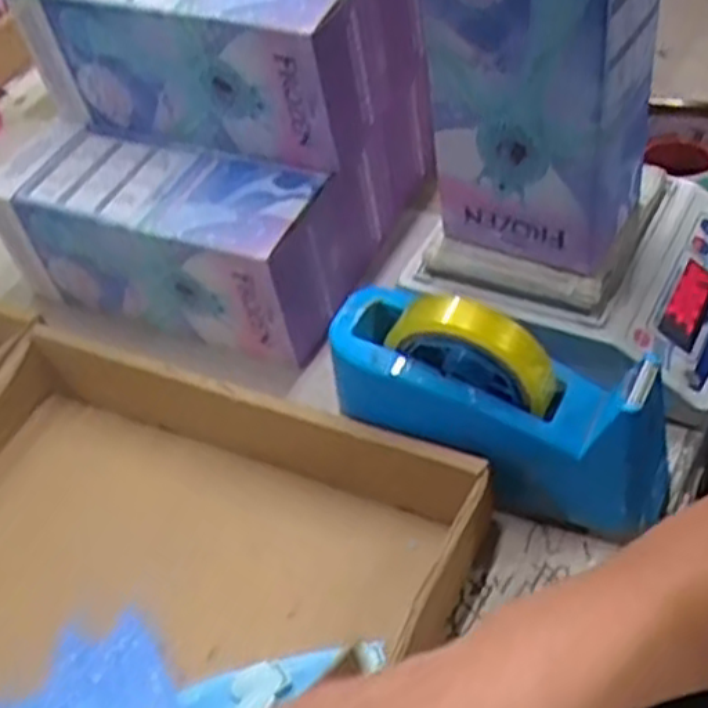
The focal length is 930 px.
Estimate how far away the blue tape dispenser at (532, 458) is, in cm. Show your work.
Opposite edges: (332, 364), (667, 454)
Actual span ≈ 19.7 cm
Span in pixels = √((667 − 332)² + (454 − 364)²) = 347 px
Distance = focal length × actual span ÷ span in pixels = 930 × 19.7 ÷ 347 = 52.8 cm
